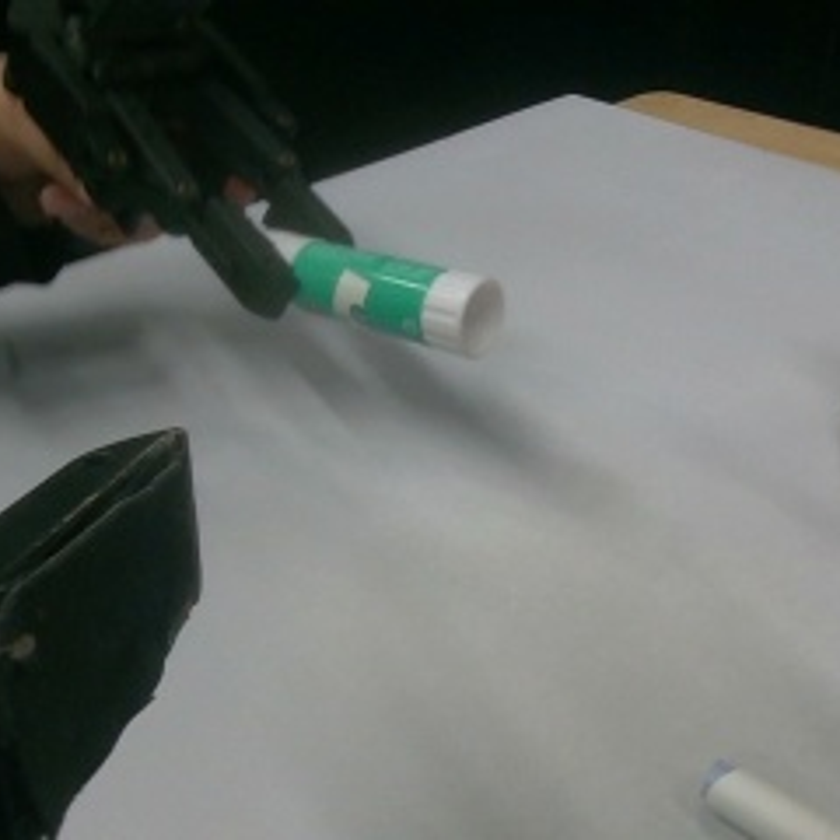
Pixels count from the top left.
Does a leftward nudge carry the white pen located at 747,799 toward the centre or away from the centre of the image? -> toward the centre
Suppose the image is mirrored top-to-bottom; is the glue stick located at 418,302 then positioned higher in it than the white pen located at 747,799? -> no
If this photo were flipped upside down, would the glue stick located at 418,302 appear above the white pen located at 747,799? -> no
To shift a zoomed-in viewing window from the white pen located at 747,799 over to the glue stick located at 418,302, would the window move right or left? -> left
